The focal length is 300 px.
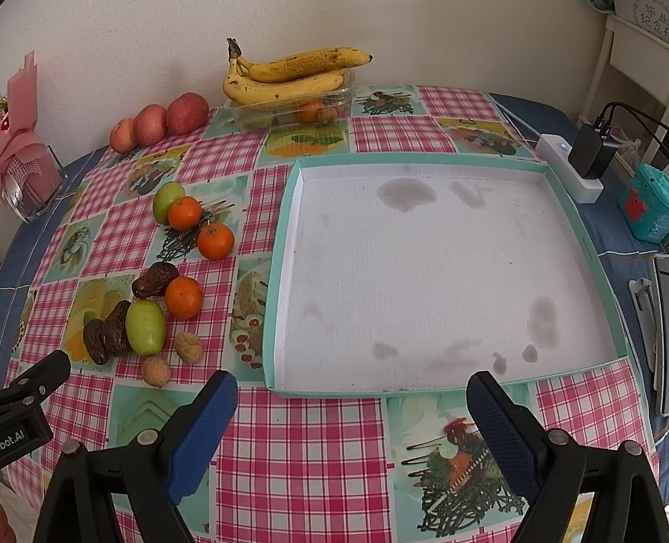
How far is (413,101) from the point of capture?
42.6cm

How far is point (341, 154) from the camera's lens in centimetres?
29.7

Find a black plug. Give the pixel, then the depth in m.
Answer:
(576, 164), 0.275 m

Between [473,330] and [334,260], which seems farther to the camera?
[334,260]

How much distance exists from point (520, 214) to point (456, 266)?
0.111m

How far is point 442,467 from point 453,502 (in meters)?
0.028

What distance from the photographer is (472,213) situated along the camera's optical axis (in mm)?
276

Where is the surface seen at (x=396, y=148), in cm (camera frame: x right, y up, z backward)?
(7.2, 15.0, -33.8)

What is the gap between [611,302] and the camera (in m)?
0.195

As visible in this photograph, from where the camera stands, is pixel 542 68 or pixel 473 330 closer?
pixel 473 330

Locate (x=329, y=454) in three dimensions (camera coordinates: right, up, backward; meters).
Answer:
(-0.005, -0.123, -0.177)

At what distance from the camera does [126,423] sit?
0.637 ft

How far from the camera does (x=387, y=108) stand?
1.369ft

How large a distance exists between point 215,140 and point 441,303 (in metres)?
0.402

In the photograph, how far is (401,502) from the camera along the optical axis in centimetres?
15.2

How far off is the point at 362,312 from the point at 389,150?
208 millimetres

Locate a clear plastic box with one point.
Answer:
[295,107]

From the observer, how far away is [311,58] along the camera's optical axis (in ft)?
1.149

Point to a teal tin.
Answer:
(652,206)

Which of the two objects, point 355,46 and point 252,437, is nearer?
point 252,437
